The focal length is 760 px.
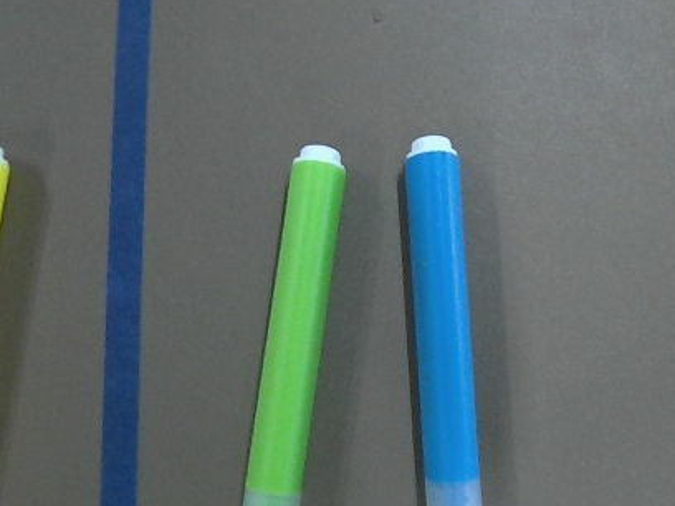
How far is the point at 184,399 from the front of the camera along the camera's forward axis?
0.22 metres

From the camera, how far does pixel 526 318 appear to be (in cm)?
21.7

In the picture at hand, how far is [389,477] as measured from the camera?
0.21 m

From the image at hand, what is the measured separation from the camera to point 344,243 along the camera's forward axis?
0.734 ft

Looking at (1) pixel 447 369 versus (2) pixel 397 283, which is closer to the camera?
(1) pixel 447 369

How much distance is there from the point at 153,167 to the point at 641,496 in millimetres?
170

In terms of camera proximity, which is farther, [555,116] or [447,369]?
[555,116]

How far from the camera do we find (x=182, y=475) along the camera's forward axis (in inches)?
8.49

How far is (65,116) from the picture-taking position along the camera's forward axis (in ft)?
0.77

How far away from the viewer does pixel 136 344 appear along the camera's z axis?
222 mm

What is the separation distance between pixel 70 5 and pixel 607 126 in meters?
0.17

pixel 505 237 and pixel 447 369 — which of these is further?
pixel 505 237

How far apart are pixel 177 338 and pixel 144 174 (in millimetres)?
49

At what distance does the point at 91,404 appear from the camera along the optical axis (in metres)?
0.22

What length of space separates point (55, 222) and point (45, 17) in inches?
2.48

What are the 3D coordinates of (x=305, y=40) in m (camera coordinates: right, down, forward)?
(-0.009, -0.064, 0.234)

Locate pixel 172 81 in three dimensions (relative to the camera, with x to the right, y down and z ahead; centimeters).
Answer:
(-4.9, -5.1, 23.4)

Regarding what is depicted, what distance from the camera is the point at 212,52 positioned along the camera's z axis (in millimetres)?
235

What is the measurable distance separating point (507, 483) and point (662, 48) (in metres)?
0.14

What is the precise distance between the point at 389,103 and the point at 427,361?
79 mm

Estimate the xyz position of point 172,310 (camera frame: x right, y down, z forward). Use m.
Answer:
(-0.047, 0.017, 0.223)
